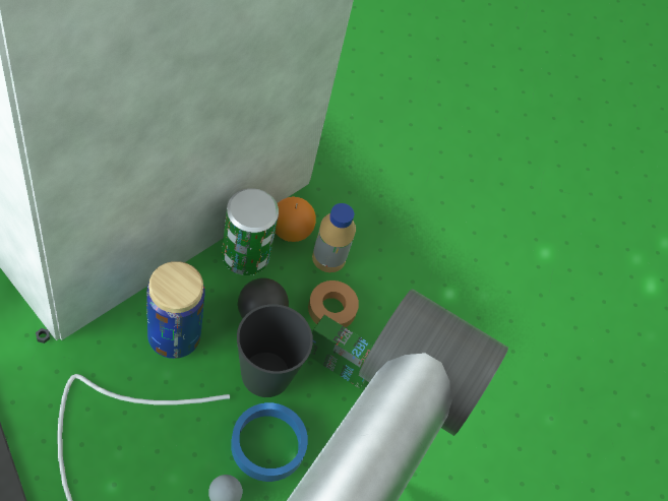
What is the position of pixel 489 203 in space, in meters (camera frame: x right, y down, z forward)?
(0.228, -0.069, 1.475)

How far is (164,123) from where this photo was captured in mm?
1042

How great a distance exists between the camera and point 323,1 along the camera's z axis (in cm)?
108.4

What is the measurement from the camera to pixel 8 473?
1.16m

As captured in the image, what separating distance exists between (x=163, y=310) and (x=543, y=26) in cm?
87.1

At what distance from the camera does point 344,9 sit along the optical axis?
1130 millimetres

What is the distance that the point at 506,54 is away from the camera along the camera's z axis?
5.353 ft

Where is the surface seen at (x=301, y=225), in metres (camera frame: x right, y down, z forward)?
(-0.044, -0.034, 1.347)

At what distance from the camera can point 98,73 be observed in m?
0.90

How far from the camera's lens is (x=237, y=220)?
125.0 cm

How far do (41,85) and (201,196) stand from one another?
0.40m

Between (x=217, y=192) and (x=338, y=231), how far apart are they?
0.17m

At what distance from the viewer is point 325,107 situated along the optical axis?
128.9 centimetres

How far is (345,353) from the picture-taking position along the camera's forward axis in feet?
4.07

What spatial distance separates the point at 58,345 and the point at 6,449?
0.15 meters

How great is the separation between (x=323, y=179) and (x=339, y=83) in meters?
0.18

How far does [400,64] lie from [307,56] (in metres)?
0.46

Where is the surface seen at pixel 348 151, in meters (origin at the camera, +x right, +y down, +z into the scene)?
(0.021, -0.146, 1.483)
